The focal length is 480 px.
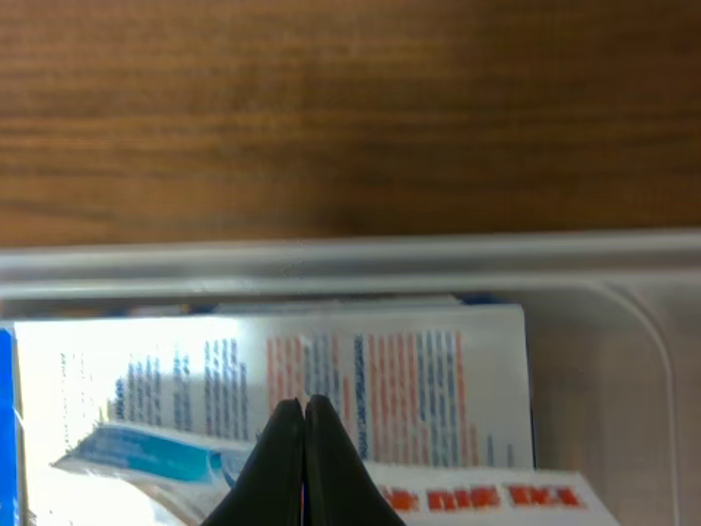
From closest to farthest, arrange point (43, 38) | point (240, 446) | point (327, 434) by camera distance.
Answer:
point (327, 434) < point (240, 446) < point (43, 38)

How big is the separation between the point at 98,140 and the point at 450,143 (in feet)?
0.383

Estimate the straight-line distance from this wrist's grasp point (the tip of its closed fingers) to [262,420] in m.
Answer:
0.028

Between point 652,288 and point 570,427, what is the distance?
0.050 m

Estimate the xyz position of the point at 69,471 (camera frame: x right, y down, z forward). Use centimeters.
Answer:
(-7.5, 5.6, 11.9)

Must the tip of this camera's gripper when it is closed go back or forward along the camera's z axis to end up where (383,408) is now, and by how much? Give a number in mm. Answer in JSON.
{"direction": "forward", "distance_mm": 25}

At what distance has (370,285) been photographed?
0.505 ft

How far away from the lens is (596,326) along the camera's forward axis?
0.155 meters

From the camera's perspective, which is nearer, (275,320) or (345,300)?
(275,320)

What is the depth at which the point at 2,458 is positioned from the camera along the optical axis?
120mm

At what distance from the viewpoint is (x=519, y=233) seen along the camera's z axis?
6.08 inches

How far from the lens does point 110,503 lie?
4.61 inches

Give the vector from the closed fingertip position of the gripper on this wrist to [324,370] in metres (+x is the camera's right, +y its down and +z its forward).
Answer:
(0.003, -0.007, 0.025)

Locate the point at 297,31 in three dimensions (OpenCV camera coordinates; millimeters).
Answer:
(-18, -76, 153)

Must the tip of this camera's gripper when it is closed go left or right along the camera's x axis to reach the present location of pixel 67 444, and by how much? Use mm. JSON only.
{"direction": "left", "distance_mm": 66}

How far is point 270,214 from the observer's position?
153 mm

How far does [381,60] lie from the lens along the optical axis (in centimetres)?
15.3

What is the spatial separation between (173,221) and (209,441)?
7.3cm

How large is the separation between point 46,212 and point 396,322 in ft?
0.408

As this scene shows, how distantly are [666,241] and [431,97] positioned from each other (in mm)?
85

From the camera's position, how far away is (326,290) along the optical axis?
0.153 meters

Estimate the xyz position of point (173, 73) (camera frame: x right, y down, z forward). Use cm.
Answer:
(-5.9, -6.3, 15.2)

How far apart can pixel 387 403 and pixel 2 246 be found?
14.0cm

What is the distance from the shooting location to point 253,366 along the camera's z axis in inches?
4.72

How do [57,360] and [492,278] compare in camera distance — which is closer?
[57,360]

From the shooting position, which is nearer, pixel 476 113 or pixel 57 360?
pixel 57 360

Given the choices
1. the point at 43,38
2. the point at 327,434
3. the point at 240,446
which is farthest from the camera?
the point at 43,38
